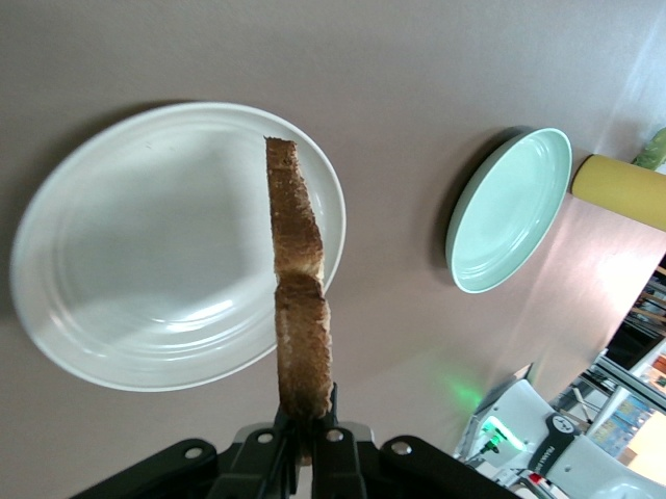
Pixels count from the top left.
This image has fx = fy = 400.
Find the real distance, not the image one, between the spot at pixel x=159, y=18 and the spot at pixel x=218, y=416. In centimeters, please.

~31.2 centimeters

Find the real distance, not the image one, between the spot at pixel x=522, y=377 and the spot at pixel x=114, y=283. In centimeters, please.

~91.0 centimeters

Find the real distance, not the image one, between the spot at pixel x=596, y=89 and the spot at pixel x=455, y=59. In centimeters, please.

~26.7 centimeters

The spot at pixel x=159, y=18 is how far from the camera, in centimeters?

~19.8 centimeters

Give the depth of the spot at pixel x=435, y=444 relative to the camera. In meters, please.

~0.767 meters

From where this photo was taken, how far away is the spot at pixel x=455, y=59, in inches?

~12.7 inches

